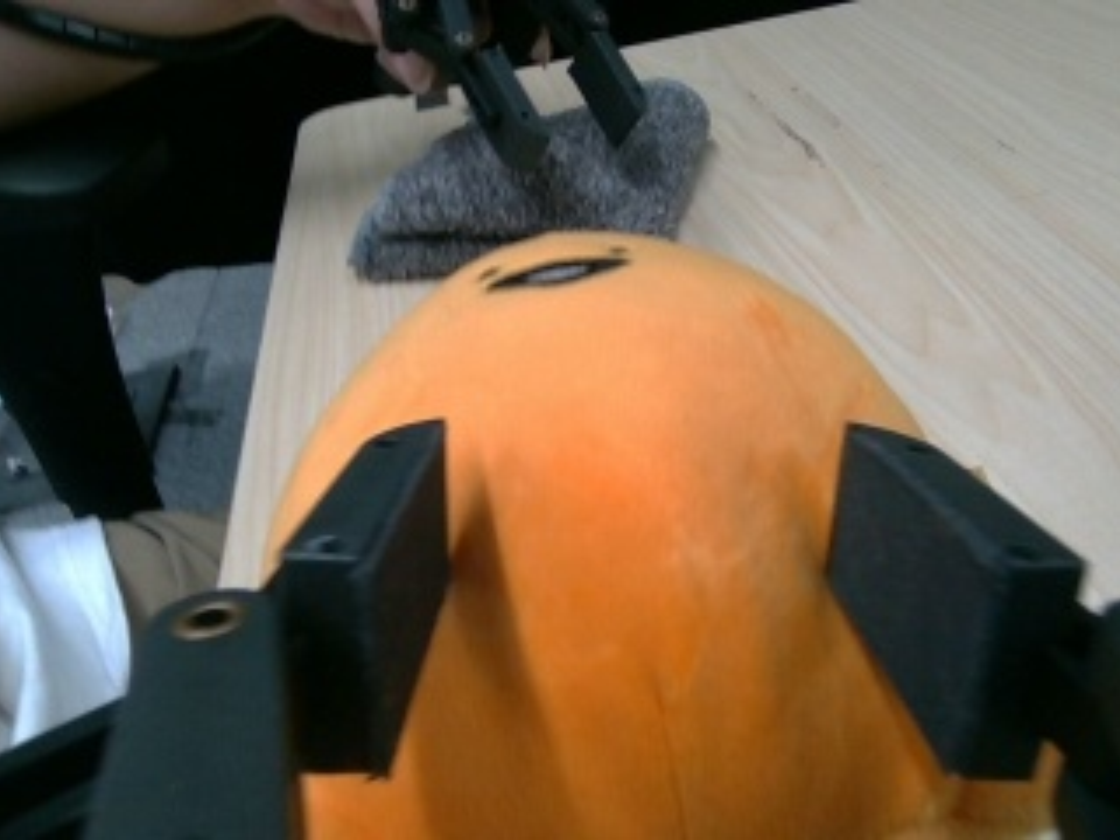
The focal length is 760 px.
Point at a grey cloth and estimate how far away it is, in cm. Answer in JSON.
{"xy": [460, 204], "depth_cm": 30.7}
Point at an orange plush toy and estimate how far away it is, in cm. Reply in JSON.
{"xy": [656, 701], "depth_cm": 8.5}
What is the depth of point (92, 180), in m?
0.34
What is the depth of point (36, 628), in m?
0.29
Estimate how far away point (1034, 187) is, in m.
0.32
